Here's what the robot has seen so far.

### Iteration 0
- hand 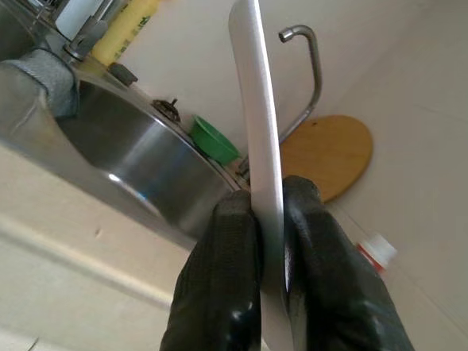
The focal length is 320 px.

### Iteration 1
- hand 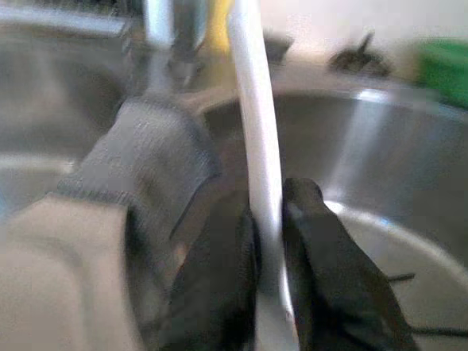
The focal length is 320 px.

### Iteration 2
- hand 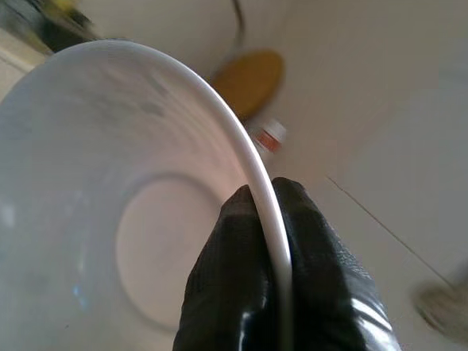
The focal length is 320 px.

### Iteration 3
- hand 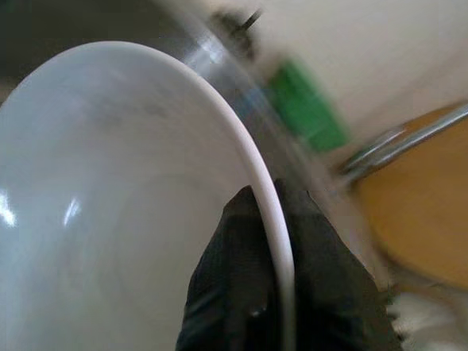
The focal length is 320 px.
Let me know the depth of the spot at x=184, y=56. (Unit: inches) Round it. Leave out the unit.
13

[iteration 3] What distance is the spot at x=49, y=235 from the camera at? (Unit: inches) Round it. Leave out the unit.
6

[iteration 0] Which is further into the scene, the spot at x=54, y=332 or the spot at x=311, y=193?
spot at x=54, y=332

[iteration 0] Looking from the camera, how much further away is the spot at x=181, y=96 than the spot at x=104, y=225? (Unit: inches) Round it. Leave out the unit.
20

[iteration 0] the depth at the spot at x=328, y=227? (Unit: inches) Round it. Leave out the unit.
3

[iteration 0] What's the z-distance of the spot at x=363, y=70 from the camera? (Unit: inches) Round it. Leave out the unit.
33

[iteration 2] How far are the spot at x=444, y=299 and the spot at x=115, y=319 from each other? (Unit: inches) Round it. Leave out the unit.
13

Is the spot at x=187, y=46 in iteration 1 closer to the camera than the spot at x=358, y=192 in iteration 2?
yes

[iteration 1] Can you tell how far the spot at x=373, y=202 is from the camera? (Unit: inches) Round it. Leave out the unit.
15

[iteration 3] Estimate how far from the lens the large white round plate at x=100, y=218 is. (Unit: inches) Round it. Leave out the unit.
6

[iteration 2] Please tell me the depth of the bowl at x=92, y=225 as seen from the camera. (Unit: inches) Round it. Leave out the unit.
6

